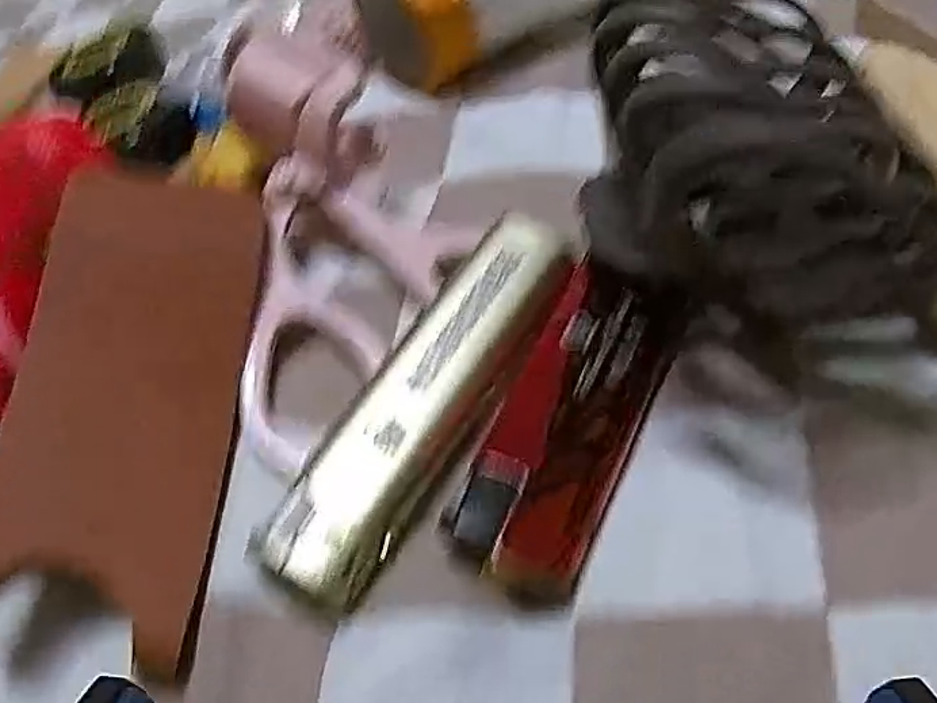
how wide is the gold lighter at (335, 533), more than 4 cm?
Nope.
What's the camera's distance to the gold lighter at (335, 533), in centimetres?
13.2 cm.
